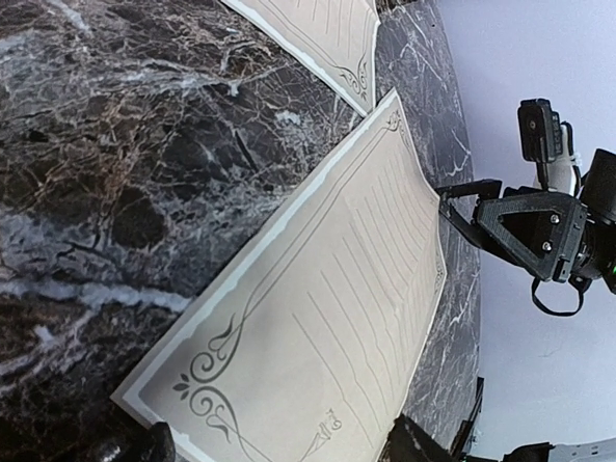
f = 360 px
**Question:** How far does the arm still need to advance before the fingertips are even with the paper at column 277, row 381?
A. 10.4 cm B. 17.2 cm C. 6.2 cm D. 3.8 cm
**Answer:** D

